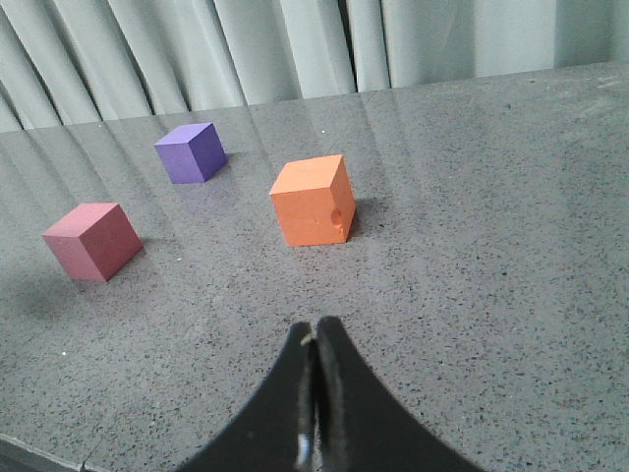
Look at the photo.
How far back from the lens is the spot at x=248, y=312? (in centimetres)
40.2 centimeters
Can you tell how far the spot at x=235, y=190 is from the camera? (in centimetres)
59.5 centimeters
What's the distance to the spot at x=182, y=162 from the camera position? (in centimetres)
63.7 centimeters
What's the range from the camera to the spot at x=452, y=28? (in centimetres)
67.5 centimeters
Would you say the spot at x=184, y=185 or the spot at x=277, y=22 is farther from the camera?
the spot at x=277, y=22
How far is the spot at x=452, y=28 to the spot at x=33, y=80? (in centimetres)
87.9 centimeters
